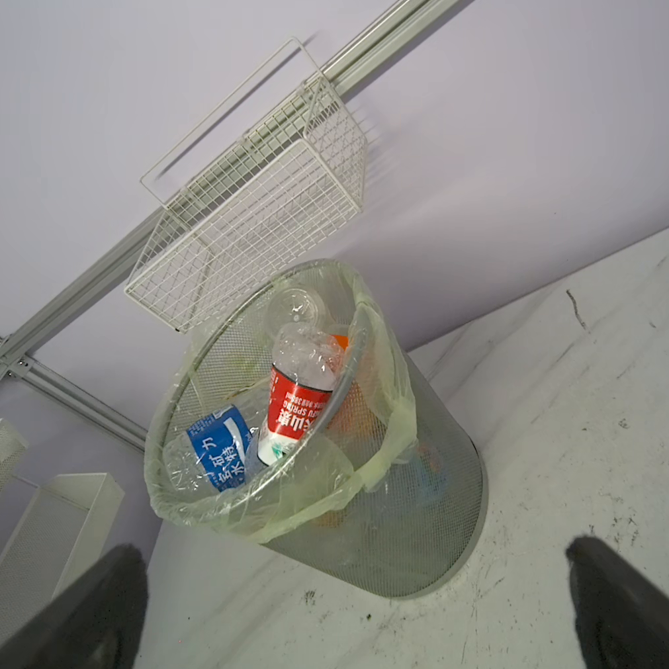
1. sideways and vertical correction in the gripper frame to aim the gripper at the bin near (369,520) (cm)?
1.9 cm right and 23.8 cm down
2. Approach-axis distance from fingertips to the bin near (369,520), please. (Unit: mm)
About 204 mm
